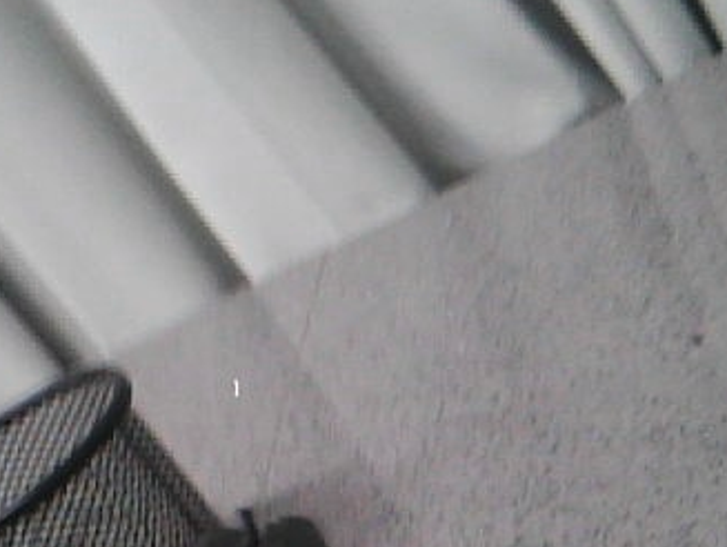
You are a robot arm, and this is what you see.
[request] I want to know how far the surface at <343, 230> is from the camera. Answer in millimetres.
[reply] about 656 millimetres
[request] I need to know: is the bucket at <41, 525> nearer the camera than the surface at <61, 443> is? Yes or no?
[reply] yes
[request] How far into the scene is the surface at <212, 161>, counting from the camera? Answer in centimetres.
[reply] about 65.2 centimetres
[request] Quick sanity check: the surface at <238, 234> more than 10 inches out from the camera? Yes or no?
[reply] yes
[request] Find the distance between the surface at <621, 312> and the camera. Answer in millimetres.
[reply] about 418 millimetres
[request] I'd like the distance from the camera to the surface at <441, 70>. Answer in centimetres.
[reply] about 65.0 centimetres
